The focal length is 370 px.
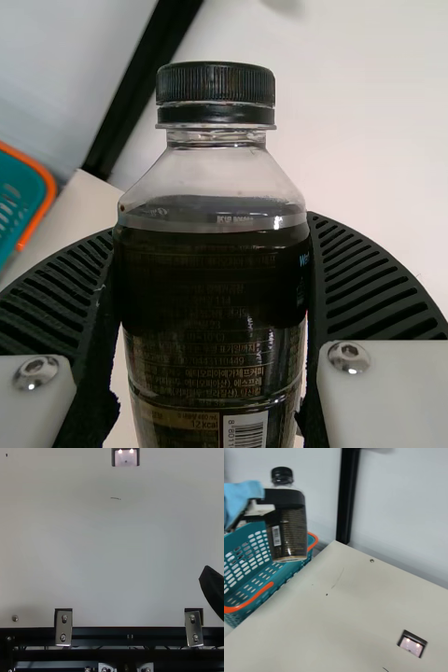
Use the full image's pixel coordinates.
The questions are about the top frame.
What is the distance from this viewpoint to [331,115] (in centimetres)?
46.1

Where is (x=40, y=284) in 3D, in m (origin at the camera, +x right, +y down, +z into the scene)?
(-0.047, 0.015, 0.096)

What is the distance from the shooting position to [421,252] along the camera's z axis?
0.61 meters

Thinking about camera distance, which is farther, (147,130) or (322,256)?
(147,130)

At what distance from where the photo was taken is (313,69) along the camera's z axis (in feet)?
1.39

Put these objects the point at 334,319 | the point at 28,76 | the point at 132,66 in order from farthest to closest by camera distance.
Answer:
1. the point at 28,76
2. the point at 132,66
3. the point at 334,319

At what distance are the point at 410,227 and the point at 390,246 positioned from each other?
0.171ft

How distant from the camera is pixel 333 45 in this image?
402 millimetres

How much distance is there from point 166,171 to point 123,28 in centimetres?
39.8

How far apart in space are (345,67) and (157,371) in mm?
419

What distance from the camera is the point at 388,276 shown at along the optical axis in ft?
0.30

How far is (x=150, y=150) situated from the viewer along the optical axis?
1.785 ft

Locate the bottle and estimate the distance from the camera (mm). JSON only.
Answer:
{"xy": [212, 309], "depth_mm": 95}

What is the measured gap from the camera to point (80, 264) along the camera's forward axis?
10.5 centimetres

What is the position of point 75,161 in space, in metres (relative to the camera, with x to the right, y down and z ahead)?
(-0.229, -0.096, 0.574)

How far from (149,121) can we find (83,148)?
0.413 ft

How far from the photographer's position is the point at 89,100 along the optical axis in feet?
1.64

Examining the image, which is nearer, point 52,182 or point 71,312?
point 71,312
